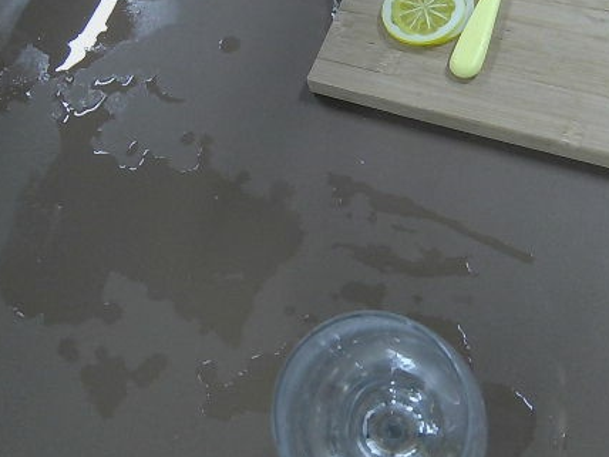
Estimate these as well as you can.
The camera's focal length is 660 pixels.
The scene depth at pixel (175, 57) is 517 millimeters.
The camera is separated from pixel (434, 177) by 438 millimeters.
Seen from the camera, of pixel (225, 64) and pixel (599, 54) the further one is pixel (225, 64).
